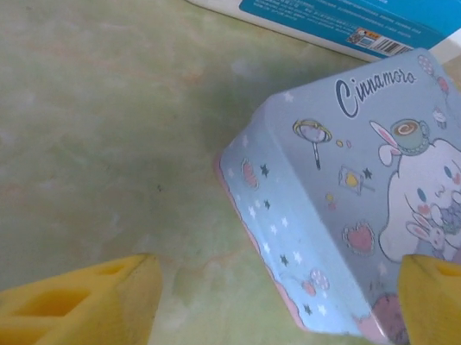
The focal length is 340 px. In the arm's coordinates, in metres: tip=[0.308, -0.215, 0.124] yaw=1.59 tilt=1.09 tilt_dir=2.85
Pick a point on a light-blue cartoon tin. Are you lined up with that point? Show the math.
Light-blue cartoon tin: pixel (378, 178)
Where the gripper would land, going straight down: (174, 284)
Offset right in the picture ≈ 0.078 m
Offset up in the picture ≈ 0.050 m
Picture right, in the arm's axes = (cos(yaw), sin(yaw)) = (cos(1.59), sin(1.59)) = (-0.019, 1.000)
Picture up, in the arm's axes = (-sin(yaw), cos(yaw)) = (-1.000, -0.019)
Move = offset right · picture right + offset up · picture up = 0.078 · (-0.019, 1.000) + 0.050 · (-1.000, -0.019) = (-0.051, 0.077) m
New position = tip + move = (0.308, -0.215) + (-0.051, 0.077) = (0.257, -0.138) m
Length of the move = √((-0.051)² + 0.077²) = 0.092 m
Lined up (within 0.02 m)? 0.092 ≥ 0.02, so no
